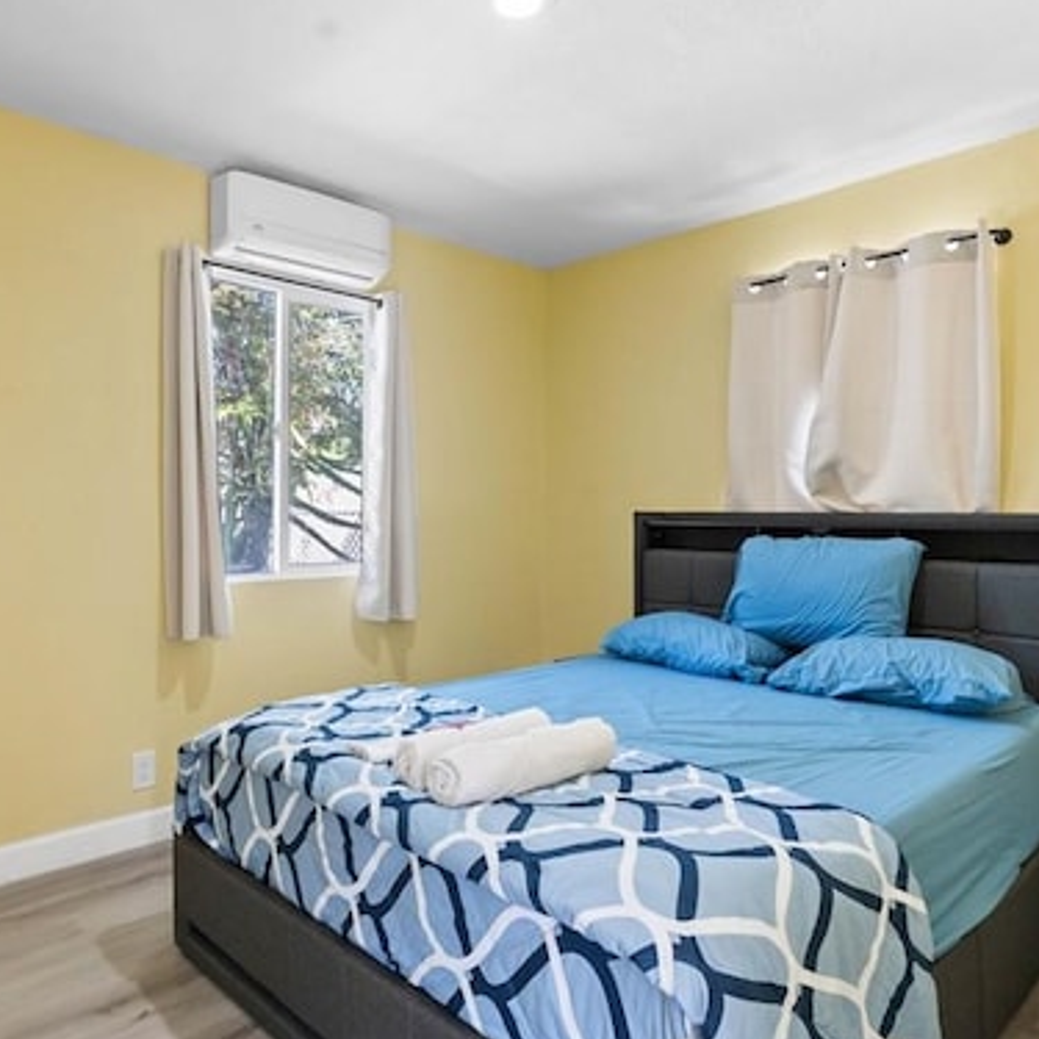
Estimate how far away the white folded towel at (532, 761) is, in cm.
165.0
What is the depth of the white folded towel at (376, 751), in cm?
189.6
